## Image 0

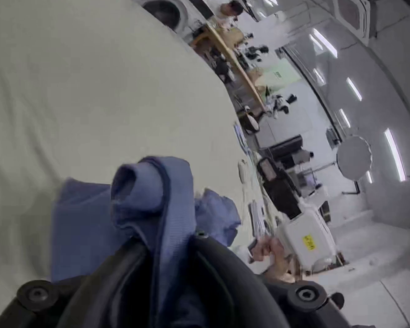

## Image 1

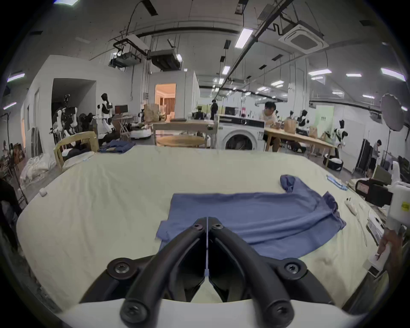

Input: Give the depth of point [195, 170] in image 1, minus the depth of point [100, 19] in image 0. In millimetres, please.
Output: 282 millimeters
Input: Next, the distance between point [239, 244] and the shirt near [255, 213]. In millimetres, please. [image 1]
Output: 322 millimeters
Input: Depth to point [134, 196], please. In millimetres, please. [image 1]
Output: 375 millimeters
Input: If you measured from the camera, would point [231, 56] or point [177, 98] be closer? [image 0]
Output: Point [177, 98]
